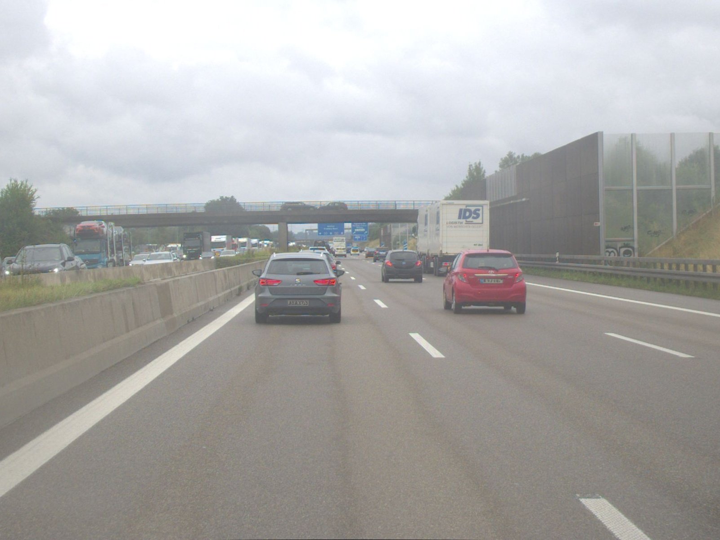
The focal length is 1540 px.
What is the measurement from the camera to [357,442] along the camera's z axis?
39.6ft

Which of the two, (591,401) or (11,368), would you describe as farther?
(591,401)

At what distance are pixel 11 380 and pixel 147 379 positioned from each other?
4.44 meters

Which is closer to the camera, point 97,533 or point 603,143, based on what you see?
point 97,533

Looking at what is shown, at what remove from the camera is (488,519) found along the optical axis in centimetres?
877

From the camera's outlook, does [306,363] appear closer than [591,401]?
No

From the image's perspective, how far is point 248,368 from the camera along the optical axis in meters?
19.2

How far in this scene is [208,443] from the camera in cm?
1193

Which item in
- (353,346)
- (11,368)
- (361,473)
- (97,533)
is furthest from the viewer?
(353,346)

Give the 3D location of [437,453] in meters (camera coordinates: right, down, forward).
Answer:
(0.58, 1.36, 11.50)

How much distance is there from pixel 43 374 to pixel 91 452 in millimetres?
3502

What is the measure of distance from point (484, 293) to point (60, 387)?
19.8 meters

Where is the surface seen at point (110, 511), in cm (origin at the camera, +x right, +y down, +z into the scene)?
(-145, 139, 892)

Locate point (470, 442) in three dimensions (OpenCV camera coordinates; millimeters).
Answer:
(866, 1342, 12112)

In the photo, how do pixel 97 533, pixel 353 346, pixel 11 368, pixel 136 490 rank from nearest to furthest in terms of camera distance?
pixel 97 533 → pixel 136 490 → pixel 11 368 → pixel 353 346

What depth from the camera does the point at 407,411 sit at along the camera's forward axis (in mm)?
14419

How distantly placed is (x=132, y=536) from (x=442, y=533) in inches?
64.8

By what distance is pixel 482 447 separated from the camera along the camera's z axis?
11860 millimetres

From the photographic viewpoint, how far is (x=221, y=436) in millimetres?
12509

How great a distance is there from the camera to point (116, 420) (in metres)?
13.5

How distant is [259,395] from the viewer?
15.8 metres

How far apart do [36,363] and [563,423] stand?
486cm

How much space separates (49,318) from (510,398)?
4665 mm
